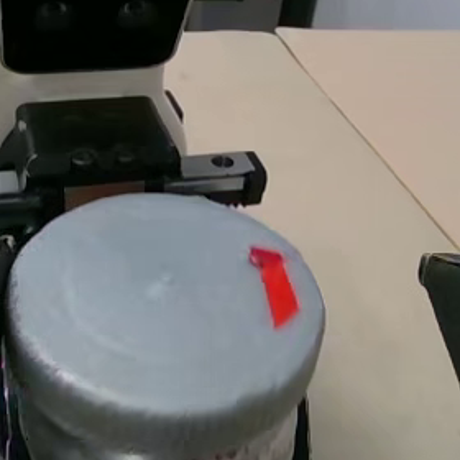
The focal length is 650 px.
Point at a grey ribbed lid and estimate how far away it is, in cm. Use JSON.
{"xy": [145, 344], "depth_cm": 8.6}
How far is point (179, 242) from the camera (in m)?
0.102
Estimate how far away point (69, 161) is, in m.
0.145
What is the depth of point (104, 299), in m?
0.092
